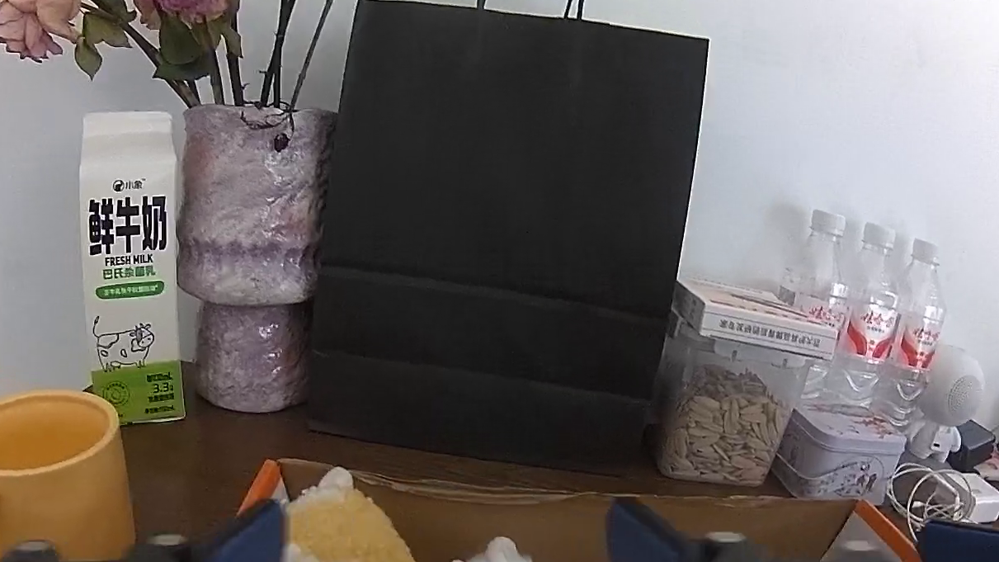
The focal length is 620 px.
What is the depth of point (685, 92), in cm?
36.8
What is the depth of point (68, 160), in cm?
54.2
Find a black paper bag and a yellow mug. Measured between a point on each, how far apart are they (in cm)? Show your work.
Black paper bag: at (513, 163), depth ≈ 40.8 cm
Yellow mug: at (63, 439), depth ≈ 29.6 cm
Offset across the image ≈ 31.6 cm
Depth offset = 40.8 − 29.6 = 11.2 cm
Distance = √(offset across the image² + depth offset²) = √(31.6² + 11.2²) = 33.5 cm
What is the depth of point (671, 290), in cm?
41.0
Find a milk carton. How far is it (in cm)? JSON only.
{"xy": [128, 160], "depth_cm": 37.6}
